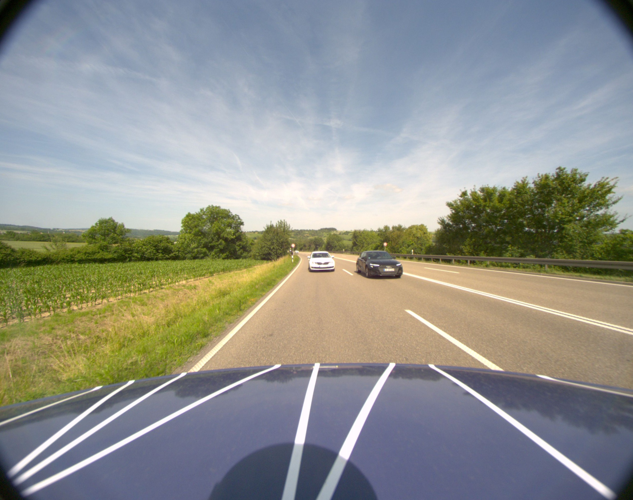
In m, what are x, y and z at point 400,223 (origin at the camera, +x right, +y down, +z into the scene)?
(16.33, -5.70, 44.07)

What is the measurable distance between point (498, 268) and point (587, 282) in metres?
5.73

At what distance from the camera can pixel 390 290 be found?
8.82 m

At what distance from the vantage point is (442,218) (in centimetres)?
2480

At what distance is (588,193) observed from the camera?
1342cm

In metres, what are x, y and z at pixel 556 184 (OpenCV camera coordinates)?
(15.39, -4.34, 14.32)

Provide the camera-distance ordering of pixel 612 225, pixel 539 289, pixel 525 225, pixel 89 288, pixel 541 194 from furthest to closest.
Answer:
1. pixel 525 225
2. pixel 541 194
3. pixel 612 225
4. pixel 89 288
5. pixel 539 289

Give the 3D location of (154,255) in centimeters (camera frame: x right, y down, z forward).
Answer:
(-2560, 55, 3488)

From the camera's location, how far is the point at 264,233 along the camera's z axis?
54258 mm

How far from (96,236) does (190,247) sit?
1350cm

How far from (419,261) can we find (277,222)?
37.8 m

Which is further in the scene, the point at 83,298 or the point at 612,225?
the point at 612,225

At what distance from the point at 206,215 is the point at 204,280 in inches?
1266

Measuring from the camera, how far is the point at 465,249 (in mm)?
21564

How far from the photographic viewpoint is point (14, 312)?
7.89 meters

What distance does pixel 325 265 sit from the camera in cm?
1614

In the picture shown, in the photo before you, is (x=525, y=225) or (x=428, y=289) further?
(x=525, y=225)

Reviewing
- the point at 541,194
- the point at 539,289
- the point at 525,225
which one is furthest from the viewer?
the point at 525,225

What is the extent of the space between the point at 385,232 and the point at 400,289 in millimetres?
37782

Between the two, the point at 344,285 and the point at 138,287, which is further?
the point at 138,287

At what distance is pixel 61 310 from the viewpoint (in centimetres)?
902

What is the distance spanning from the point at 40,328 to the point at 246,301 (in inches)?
249

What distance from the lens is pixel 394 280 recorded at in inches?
440
